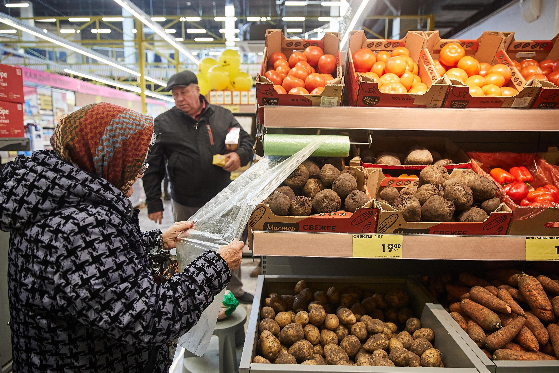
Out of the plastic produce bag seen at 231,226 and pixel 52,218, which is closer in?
pixel 52,218

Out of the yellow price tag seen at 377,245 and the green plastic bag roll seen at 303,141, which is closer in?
yellow price tag

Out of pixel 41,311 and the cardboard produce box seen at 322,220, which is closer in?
pixel 41,311

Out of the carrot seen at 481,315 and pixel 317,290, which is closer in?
carrot seen at 481,315

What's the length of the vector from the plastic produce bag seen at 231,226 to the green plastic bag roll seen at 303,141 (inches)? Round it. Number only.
15

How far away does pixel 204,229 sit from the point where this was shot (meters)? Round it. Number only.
1.28

